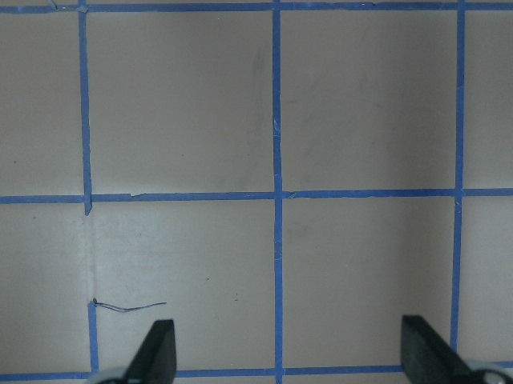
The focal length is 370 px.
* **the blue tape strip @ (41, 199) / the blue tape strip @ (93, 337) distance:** 19.3 centimetres.
